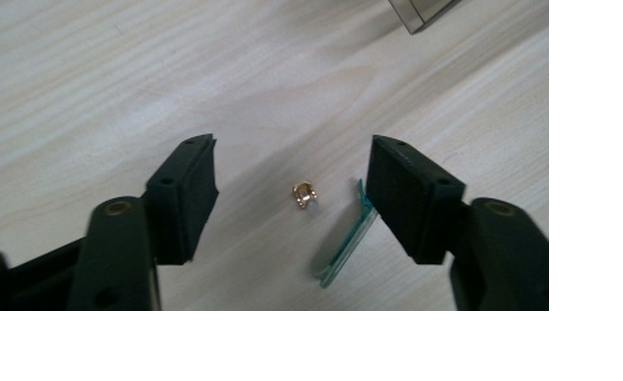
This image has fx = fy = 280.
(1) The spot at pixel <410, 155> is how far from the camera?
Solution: around 9 cm
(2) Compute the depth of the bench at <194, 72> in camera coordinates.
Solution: around 14 cm
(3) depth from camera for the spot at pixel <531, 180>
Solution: around 14 cm
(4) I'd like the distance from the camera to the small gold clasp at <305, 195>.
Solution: around 14 cm
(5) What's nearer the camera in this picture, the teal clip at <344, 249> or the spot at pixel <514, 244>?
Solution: the spot at pixel <514, 244>
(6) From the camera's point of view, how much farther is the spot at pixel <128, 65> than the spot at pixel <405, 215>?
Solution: around 6 cm
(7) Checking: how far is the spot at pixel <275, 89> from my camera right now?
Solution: around 14 cm
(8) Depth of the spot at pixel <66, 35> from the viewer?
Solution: around 14 cm
